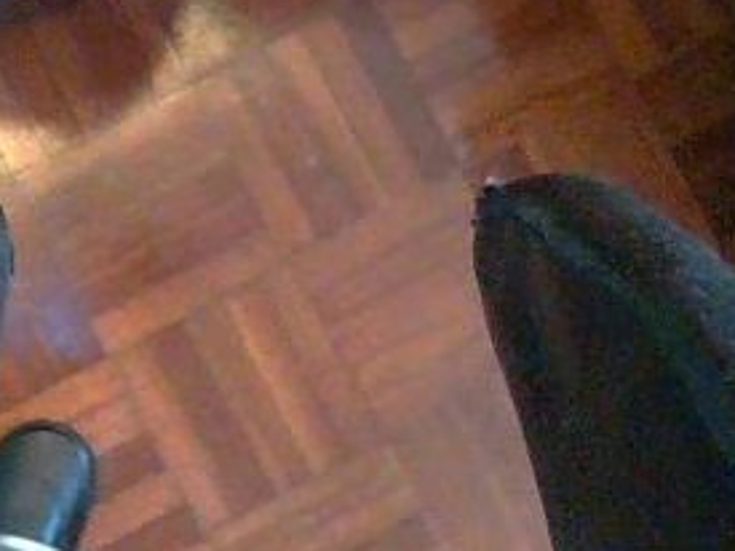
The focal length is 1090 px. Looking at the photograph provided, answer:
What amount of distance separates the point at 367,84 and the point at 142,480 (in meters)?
0.280

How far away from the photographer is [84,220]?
0.639 metres

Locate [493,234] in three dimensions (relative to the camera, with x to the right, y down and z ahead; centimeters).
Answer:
(1.1, -0.4, 10.2)

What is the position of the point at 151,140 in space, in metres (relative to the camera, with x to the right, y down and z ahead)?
(-0.133, -0.082, 0.642)

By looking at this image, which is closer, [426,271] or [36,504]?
[36,504]

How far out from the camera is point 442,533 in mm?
695

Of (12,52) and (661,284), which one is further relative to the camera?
(12,52)

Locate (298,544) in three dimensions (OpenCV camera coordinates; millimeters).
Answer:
(-45, 165, 680)

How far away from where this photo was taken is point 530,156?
68.8 centimetres

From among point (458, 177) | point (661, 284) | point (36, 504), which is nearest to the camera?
point (661, 284)

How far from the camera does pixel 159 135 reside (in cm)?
64.3

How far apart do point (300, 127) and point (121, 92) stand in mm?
112

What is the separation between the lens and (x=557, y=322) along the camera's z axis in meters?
0.091

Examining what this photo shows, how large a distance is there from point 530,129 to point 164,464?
0.308m

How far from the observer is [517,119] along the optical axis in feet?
2.250

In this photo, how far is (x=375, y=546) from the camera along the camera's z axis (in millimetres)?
689

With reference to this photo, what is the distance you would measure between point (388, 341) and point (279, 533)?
13.6 cm

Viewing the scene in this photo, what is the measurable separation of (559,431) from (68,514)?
1.784ft

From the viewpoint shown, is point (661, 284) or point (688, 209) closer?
point (661, 284)

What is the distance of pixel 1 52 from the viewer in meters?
0.617

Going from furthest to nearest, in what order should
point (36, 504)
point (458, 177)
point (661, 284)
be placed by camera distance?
point (458, 177)
point (36, 504)
point (661, 284)

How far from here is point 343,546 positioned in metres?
0.685
